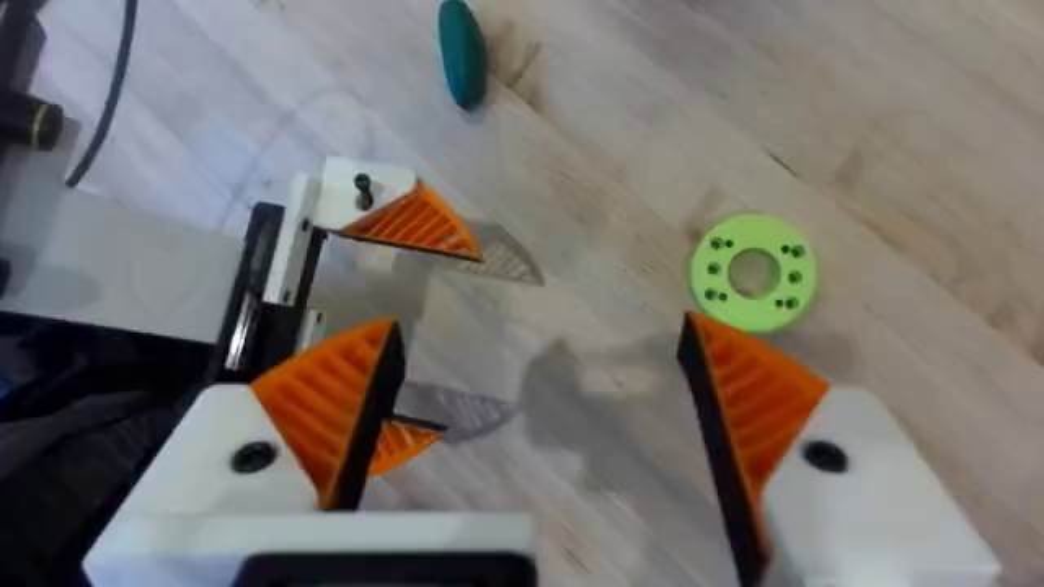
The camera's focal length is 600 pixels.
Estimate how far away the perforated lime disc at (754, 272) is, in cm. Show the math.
True size ≈ 9.0 cm
Edges: (698, 244), (811, 300)
Apparent size = √((811 − 698)² + (300 − 244)²) = 126 px
Depth = focal length × true size ÷ apparent size = 600 × 9.0 ÷ 126 = 42.9 cm
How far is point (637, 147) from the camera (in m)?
0.481
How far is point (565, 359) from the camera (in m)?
0.480
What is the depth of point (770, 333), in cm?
45.7
